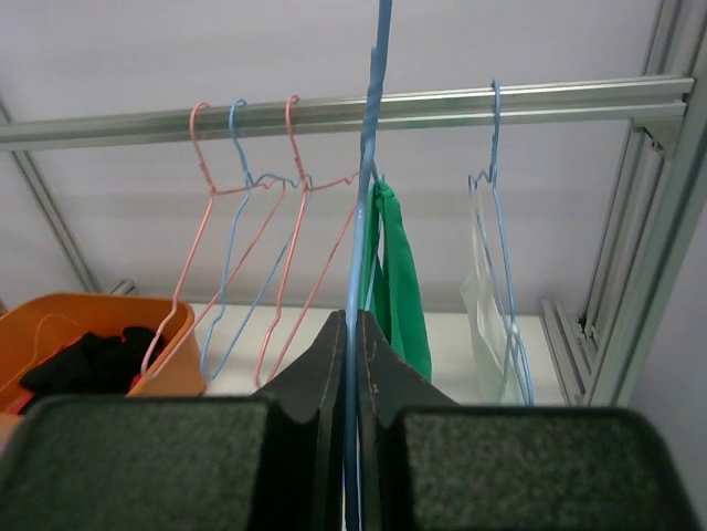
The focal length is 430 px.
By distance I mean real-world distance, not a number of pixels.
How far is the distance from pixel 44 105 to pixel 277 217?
0.52 meters

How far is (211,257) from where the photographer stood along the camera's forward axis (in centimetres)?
100.5

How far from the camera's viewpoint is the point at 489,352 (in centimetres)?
51.6

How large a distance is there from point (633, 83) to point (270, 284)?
0.80 m

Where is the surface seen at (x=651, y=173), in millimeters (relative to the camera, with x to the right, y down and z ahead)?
(297, -98, 427)

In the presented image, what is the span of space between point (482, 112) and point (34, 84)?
893mm

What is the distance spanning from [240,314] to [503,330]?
648 mm

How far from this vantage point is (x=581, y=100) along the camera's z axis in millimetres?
388

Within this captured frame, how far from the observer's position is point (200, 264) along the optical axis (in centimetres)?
102.4

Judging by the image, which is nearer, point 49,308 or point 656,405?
point 656,405

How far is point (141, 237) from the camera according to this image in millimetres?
1013

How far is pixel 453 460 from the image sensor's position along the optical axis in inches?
1.22

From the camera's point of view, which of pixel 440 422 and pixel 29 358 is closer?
pixel 440 422

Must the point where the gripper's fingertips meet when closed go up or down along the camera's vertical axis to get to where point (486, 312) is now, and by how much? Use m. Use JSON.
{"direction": "down", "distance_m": 0.036}

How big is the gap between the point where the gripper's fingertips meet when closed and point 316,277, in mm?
831

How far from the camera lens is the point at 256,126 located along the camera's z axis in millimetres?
458

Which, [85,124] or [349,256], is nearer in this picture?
[85,124]

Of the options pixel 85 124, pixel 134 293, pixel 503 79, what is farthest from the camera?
pixel 134 293

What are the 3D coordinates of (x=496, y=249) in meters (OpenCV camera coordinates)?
(0.283, -0.043, 0.858)

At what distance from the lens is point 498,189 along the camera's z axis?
2.598 feet

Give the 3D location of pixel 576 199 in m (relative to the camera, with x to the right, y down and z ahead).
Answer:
(0.401, -0.129, 0.776)

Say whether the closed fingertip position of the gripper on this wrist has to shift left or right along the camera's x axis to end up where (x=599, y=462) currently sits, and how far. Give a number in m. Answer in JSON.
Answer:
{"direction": "right", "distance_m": 0.019}

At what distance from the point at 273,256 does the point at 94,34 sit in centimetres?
52.3

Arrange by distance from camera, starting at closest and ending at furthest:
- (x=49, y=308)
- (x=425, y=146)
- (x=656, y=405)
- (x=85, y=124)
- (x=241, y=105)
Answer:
(x=241, y=105), (x=85, y=124), (x=656, y=405), (x=425, y=146), (x=49, y=308)

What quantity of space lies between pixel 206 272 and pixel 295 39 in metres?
0.57

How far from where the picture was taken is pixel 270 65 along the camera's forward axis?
739mm

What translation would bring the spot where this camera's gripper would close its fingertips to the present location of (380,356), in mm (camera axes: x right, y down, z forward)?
(7, 2, -49)
